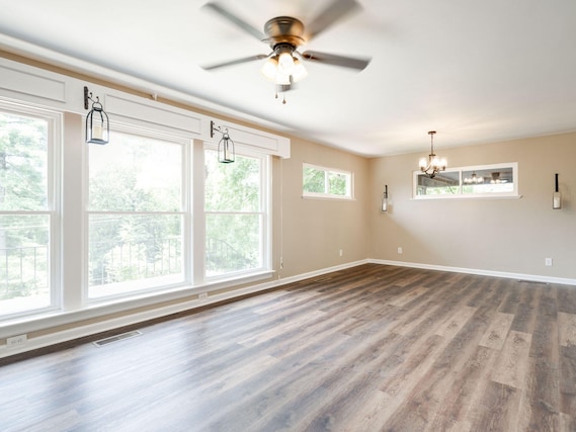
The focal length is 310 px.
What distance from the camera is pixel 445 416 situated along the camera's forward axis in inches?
74.9

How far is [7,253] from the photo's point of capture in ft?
8.82

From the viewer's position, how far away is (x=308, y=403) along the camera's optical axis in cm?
202

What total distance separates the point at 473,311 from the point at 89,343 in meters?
4.25

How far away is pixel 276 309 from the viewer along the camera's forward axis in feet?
12.9

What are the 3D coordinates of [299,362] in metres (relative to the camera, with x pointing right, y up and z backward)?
(0.09, -1.20, -2.55)

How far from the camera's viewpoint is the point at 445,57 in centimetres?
278

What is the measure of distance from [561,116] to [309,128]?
3541mm

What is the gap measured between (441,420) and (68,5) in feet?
11.7

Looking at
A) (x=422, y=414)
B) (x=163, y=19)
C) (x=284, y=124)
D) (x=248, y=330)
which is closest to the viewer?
(x=422, y=414)

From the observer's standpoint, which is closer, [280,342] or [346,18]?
[346,18]

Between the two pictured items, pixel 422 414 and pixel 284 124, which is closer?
pixel 422 414

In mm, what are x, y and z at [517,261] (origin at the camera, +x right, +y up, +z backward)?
(4166, -826, -5725)

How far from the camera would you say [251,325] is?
3.37 metres

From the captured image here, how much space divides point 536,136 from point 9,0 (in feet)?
23.2

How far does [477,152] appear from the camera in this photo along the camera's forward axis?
612cm

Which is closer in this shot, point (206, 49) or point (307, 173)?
point (206, 49)

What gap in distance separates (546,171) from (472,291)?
8.57ft

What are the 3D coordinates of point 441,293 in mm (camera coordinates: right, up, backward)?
(2290, -1161, -4684)

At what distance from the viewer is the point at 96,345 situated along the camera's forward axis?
2823mm

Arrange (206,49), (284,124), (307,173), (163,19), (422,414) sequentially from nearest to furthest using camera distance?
(422,414)
(163,19)
(206,49)
(284,124)
(307,173)

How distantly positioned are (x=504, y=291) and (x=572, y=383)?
9.31ft

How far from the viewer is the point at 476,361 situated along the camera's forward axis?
260 centimetres
